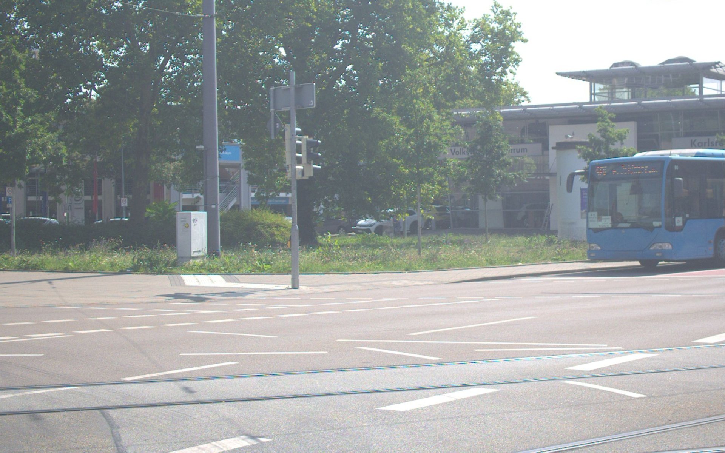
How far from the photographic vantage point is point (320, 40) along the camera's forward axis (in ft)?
177

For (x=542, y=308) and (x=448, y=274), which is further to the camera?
(x=448, y=274)

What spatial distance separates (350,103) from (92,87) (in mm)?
9638

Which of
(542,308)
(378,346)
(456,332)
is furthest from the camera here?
(542,308)

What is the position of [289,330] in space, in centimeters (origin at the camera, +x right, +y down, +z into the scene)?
(-87, 133, 1601)

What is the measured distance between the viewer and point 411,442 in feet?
27.6

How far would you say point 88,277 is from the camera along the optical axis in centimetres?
2845

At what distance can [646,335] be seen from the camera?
1506 cm

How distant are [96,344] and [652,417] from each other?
701 cm

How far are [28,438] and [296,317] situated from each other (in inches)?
377

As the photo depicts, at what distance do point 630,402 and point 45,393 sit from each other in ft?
15.7

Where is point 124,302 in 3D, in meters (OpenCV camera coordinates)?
(-4.04, 1.38, 22.22)

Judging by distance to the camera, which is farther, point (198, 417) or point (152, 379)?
point (152, 379)

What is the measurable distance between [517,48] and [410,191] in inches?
308

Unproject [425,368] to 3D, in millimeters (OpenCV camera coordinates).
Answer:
(621, 1389, 12325)

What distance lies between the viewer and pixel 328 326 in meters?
16.3

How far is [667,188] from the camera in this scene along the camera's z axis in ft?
105

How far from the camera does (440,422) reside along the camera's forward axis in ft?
29.8

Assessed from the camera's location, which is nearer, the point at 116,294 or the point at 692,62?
the point at 116,294

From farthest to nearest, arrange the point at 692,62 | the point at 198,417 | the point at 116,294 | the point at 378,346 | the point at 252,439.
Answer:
the point at 692,62, the point at 116,294, the point at 378,346, the point at 198,417, the point at 252,439

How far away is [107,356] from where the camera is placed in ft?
43.2

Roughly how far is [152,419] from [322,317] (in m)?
8.76

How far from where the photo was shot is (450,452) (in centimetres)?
811
